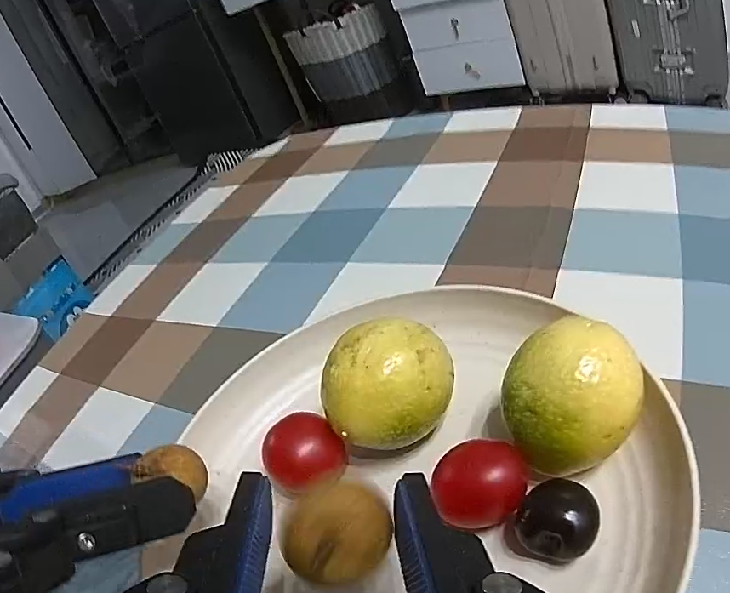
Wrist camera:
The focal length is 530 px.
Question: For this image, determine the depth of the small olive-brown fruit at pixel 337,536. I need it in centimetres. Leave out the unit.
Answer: 10.6

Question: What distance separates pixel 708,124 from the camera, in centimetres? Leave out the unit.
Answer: 33.9

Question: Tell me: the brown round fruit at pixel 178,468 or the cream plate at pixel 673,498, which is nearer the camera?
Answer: cream plate

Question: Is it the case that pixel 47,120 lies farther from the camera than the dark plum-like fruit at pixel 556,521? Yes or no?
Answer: yes

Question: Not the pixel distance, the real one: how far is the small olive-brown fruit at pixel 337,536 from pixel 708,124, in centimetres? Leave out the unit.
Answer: 41.6

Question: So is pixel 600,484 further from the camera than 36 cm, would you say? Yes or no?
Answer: no

